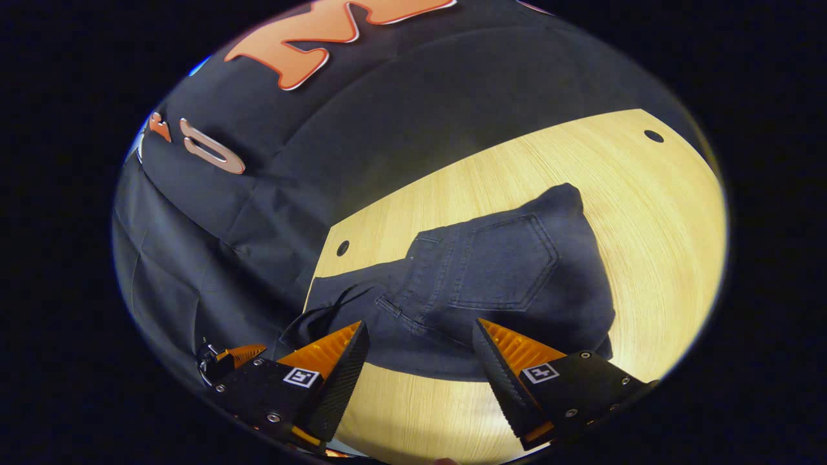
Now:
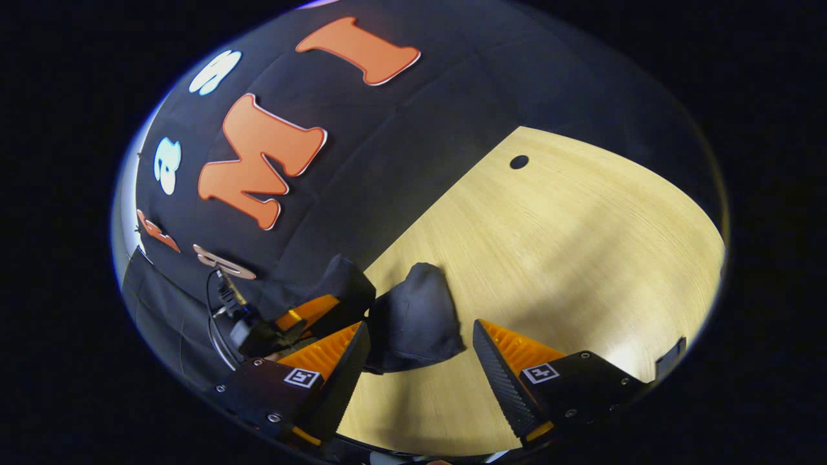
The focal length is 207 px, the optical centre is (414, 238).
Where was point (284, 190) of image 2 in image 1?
[350, 37]
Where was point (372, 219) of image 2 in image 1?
[461, 113]
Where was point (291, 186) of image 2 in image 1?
[363, 35]
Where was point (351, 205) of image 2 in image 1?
[443, 82]
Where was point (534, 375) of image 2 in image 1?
on the gripper
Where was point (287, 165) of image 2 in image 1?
[376, 12]
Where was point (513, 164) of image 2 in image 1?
[647, 134]
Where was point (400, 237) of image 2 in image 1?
[480, 156]
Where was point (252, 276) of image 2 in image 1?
[240, 168]
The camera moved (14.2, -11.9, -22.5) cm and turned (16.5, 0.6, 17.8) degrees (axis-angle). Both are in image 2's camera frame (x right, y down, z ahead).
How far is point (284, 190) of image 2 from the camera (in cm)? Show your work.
Match in image 1: (350, 37)
Lens distortion: too large to triangulate
Estimated depth: about 46.8 cm
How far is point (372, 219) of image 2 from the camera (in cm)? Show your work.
Match in image 1: (461, 113)
Lens distortion: too large to triangulate
Estimated depth: about 62.1 cm
